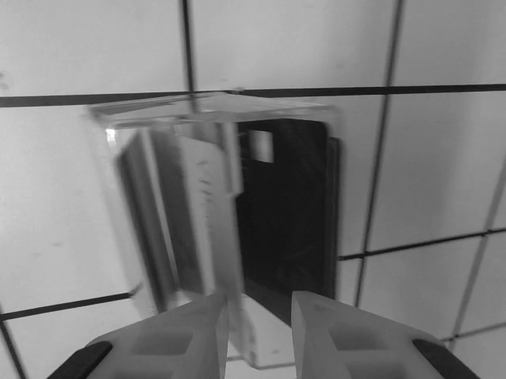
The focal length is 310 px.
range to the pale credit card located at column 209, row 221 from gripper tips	1.3 inches.
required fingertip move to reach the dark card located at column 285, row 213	Right 0.4 inches; up 0.6 inches; forward 1.1 inches.
